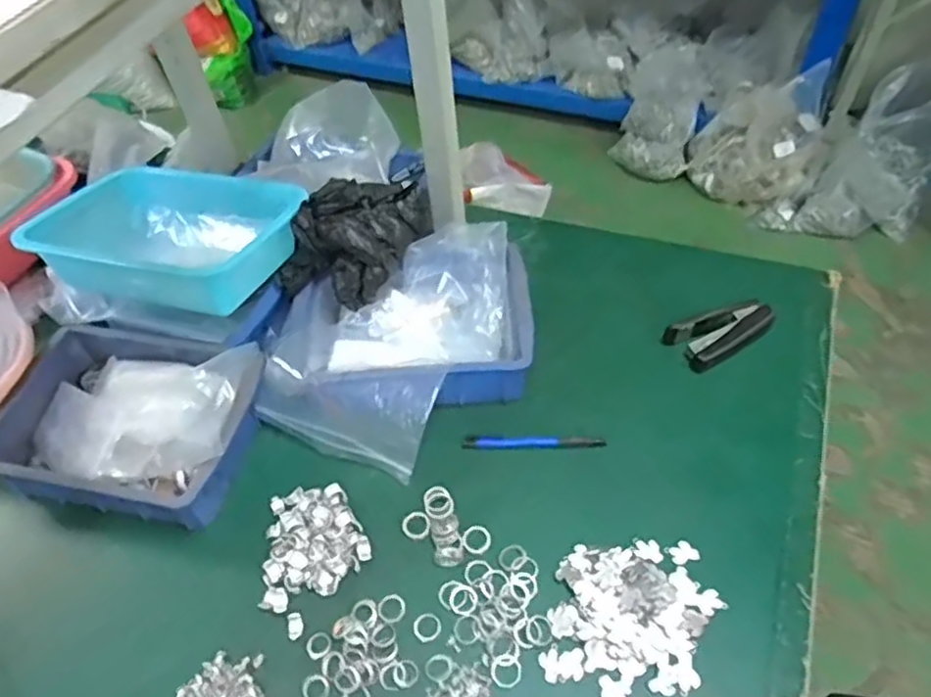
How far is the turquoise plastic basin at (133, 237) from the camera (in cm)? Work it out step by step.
Edges: (38, 214), (290, 256)
Actual size ≈ 28.2 cm
Size in pixels = √((290 - 38)² + (256 - 214)²) = 255 px
Focal length ≈ 690 px
Distance = focal length × actual size / size in pixels = 690 × 28.2 / 255 = 76.3 cm
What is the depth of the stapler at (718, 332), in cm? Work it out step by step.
Edges: (662, 344), (772, 308)
Actual size ≈ 12.3 cm
Size in pixels = √((772 - 662)² + (344 - 308)²) = 116 px
Distance = focal length × actual size / size in pixels = 690 × 12.3 / 116 = 73.2 cm
